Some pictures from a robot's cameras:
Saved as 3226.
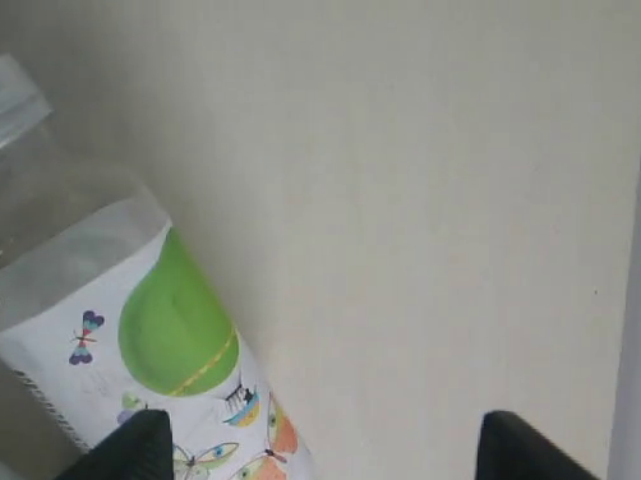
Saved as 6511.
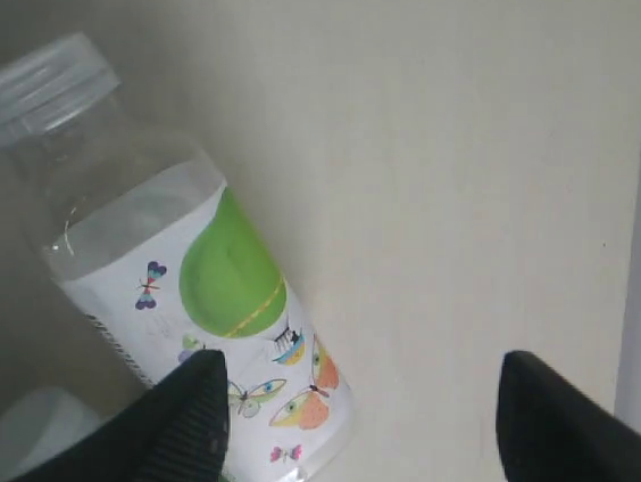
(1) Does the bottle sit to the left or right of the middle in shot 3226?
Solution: left
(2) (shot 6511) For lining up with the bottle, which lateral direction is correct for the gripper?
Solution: left
